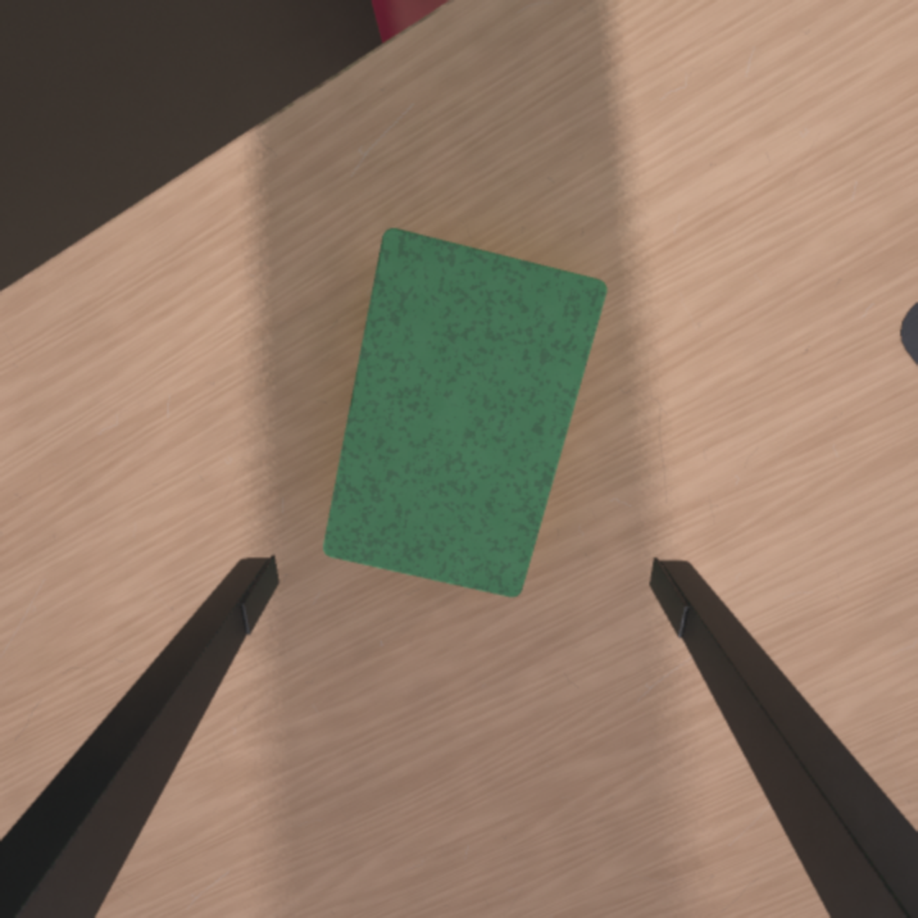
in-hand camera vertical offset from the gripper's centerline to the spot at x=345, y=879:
Down 0.22 meters
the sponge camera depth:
0.17 meters
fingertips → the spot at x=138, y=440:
0.16 meters
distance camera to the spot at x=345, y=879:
0.25 meters
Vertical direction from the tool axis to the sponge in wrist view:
Up
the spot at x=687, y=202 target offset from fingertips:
Right 0.08 meters, up 0.08 meters and forward 0.11 meters
